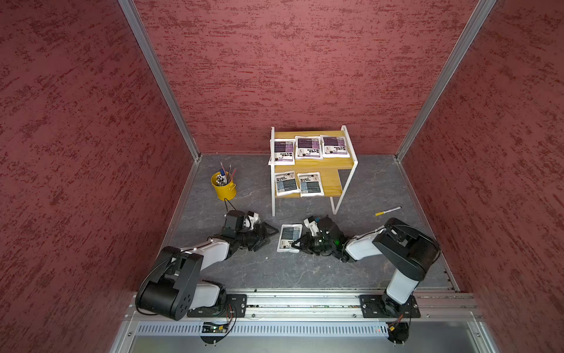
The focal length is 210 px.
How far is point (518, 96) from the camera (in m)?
0.626
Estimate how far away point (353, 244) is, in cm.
65.4
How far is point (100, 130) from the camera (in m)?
0.631
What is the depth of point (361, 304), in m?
0.752
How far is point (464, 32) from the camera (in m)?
0.780
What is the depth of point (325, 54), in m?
0.840
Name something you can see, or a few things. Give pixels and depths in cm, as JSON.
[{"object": "purple coffee bag", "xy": [284, 148], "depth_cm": 77.0}, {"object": "pens in bucket", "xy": [224, 177], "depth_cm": 100.0}]
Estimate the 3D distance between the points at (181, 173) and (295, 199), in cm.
62.2
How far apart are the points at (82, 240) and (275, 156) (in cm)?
59.5
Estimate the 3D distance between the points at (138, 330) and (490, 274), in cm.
119.3
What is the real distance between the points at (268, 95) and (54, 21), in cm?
66.4
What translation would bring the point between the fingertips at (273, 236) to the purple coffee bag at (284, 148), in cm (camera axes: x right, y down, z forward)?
4.7, -34.7, -10.7
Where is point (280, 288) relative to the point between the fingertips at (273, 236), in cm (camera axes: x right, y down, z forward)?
3.2, 17.5, -7.6
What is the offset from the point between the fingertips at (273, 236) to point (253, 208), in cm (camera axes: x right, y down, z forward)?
-10.8, -9.2, 13.9
